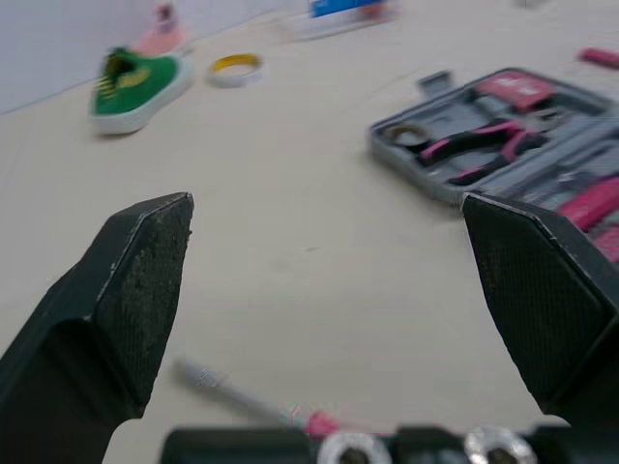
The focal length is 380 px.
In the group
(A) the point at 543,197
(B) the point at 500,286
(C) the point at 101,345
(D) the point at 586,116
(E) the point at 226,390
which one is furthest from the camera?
(D) the point at 586,116

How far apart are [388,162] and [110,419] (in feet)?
1.00

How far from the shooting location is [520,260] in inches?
2.88

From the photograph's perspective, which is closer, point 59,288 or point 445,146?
point 59,288

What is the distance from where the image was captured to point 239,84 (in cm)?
51.3

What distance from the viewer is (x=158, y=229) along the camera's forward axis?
0.07 m

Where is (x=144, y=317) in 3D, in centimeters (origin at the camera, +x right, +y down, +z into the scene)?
(-3.0, 1.6, 6.8)

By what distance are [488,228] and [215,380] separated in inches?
6.91

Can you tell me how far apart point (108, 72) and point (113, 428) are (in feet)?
1.52

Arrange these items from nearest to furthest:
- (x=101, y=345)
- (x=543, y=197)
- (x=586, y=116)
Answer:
(x=101, y=345)
(x=543, y=197)
(x=586, y=116)

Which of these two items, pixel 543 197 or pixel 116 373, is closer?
pixel 116 373

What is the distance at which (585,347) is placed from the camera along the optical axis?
58 mm

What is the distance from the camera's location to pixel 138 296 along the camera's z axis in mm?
66

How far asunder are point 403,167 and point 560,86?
0.20 meters

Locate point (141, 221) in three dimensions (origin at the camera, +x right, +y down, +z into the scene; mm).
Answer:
(-31, -2, 69)

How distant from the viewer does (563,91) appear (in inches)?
13.98

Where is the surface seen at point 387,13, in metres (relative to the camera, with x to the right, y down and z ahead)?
(0.130, -0.366, 0.624)

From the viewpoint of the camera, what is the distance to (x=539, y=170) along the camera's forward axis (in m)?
0.28

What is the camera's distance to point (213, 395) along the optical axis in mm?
202

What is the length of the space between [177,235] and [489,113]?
352mm

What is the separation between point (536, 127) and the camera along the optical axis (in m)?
0.32

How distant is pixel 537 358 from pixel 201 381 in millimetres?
183

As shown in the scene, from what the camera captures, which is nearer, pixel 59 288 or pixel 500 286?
pixel 59 288
